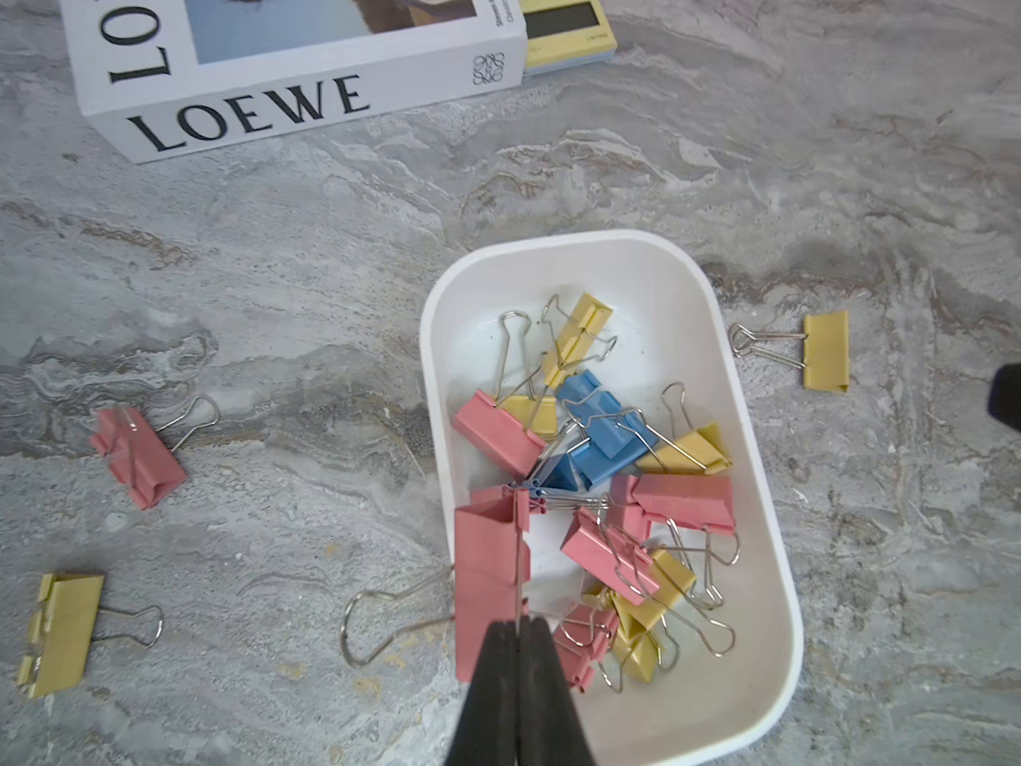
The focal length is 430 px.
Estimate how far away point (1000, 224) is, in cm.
34.5
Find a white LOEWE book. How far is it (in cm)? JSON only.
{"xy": [196, 72], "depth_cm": 25.1}
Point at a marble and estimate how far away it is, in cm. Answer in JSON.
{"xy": [876, 152], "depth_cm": 34.4}
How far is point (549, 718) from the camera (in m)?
0.065
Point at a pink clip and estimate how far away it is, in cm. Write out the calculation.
Location: (512, 446)
Edge pixels: (463, 405), (535, 465)
Span in the image = √((535 − 463)² + (465 − 405)²) = 94 px
Real span ≈ 5.0 cm
Distance from the camera = focal length × real span / span in the image = 430 × 5.0 / 94 = 22.9 cm
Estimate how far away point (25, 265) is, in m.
0.260
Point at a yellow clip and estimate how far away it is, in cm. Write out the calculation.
Location: (589, 315)
Edge pixels: (545, 384), (598, 301)
Span in the image = √((598 − 545)² + (384 − 301)²) = 98 px
Real span ≈ 5.3 cm
Distance from the camera = focal length × real span / span in the image = 430 × 5.3 / 98 = 23.3 cm
